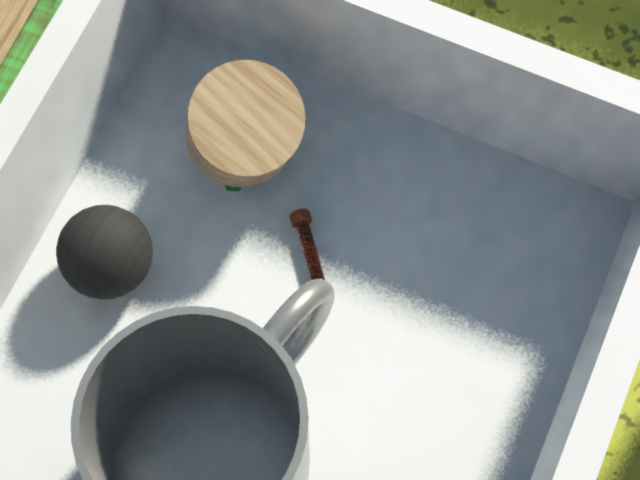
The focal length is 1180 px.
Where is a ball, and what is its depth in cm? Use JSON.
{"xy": [104, 252], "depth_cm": 47.5}
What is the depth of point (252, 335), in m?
0.425
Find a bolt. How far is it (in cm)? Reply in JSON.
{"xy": [307, 241], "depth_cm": 51.0}
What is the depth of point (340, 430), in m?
0.488
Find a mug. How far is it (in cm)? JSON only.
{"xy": [201, 395], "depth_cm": 48.9}
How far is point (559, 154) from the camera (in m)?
0.515
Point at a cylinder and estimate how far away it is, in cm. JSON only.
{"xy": [244, 123], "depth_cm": 48.2}
